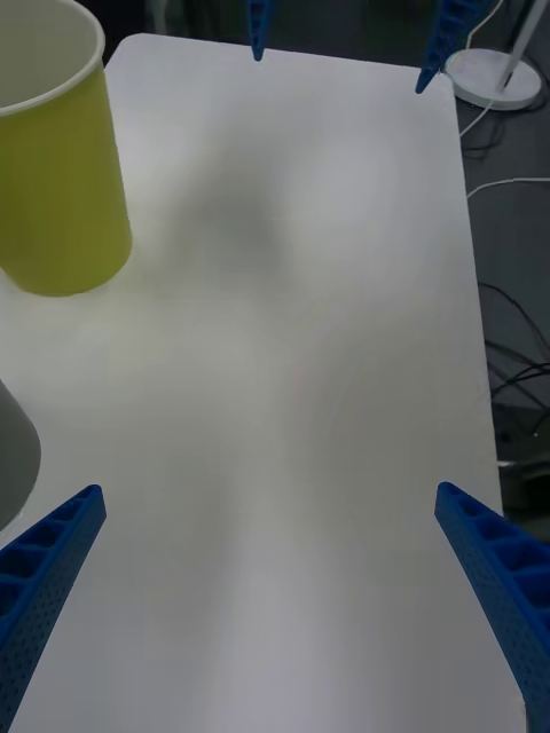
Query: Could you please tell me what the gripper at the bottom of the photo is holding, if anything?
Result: Nothing at all
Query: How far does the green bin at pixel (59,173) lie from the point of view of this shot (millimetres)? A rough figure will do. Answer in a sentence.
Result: The green bin at pixel (59,173) lies at roughly 388mm from the camera.
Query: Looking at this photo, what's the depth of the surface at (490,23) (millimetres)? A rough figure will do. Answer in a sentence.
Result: The surface at (490,23) sits 2445mm from the camera.
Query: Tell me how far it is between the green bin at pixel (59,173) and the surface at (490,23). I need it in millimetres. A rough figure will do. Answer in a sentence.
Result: As the crow flies, the green bin at pixel (59,173) to the surface at (490,23) is 3015mm.
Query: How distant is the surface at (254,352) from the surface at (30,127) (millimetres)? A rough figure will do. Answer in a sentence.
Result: The surface at (254,352) lies at a distance from the surface at (30,127) of about 283mm.
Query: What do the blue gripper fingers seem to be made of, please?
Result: Apparently plastic
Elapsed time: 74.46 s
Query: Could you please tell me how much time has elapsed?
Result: The elapsed time is 74.46 seconds.
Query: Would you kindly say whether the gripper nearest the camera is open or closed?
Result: The gripper is open, with its two blue fingers spread well apart.
